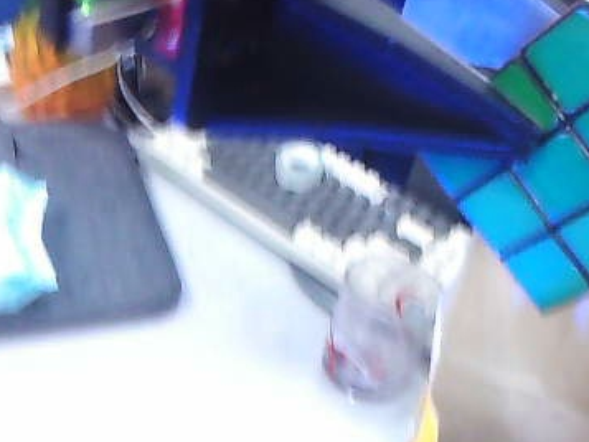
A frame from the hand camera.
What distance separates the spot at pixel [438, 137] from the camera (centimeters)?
It's about 18.1cm away.
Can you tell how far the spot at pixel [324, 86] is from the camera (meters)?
It's roughly 0.189m from the lens.
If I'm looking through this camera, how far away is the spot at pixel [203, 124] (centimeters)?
The depth is 19.2cm.
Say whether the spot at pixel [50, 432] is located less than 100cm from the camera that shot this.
yes
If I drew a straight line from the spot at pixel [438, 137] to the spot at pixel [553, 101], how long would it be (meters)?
Estimated: 0.030m.
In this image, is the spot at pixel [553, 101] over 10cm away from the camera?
yes
